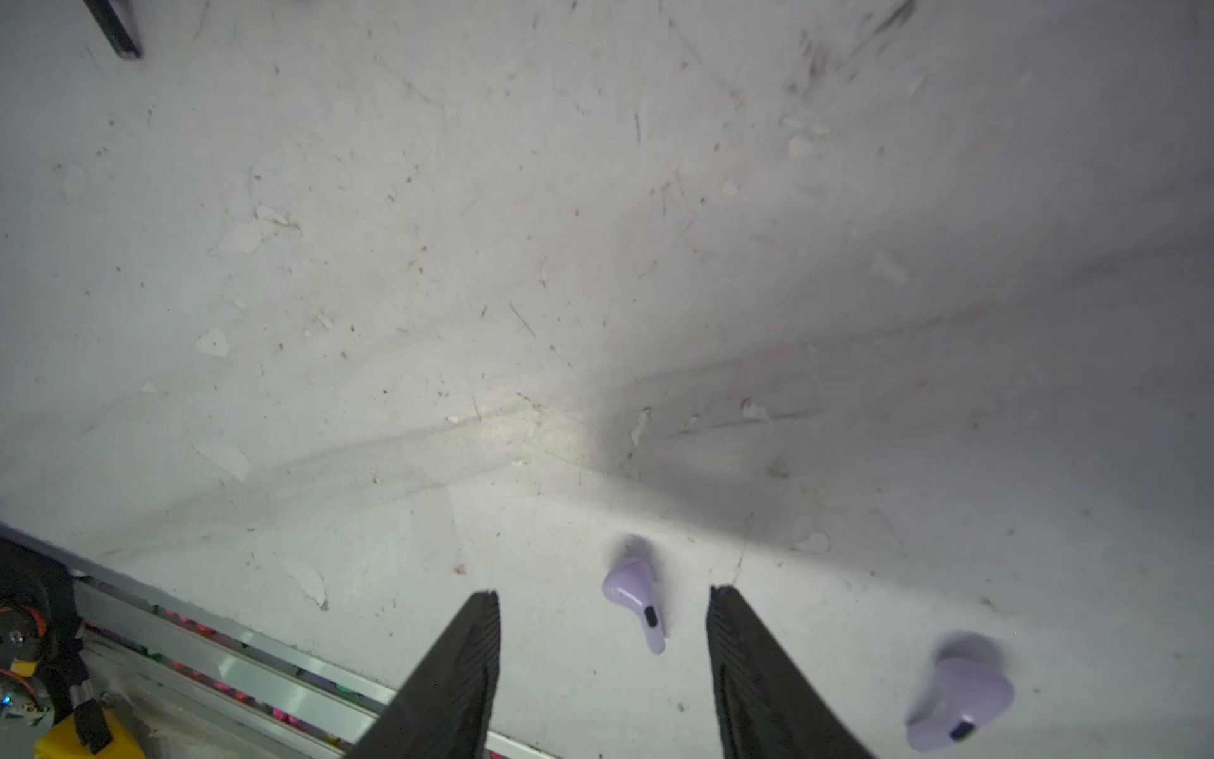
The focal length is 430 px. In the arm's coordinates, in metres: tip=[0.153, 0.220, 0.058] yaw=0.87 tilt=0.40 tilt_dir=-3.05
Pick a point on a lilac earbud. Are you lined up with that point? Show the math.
Lilac earbud: pixel (630, 580)
Where the gripper would land: (634, 511)
Offset right in the picture ≈ 0.002 m
Offset up in the picture ≈ -0.016 m
Picture right, in the arm's axes = (cos(yaw), sin(yaw)) = (cos(0.87), sin(0.87)) = (0.645, 0.764)
Picture up, in the arm's axes = (-sin(yaw), cos(yaw)) = (-0.764, 0.645)
Move = offset right * picture right + offset up * picture up = 0.002 * (0.645, 0.764) + (-0.016) * (-0.764, 0.645) = (0.014, -0.009) m
Target = tip + move = (0.153, 0.220) + (0.014, -0.009) = (0.167, 0.211) m
Distance to move = sqrt(0.014^2 + (-0.009)^2) = 0.017 m
Lined up (within 0.02 m)? 0.017 < 0.02, so yes
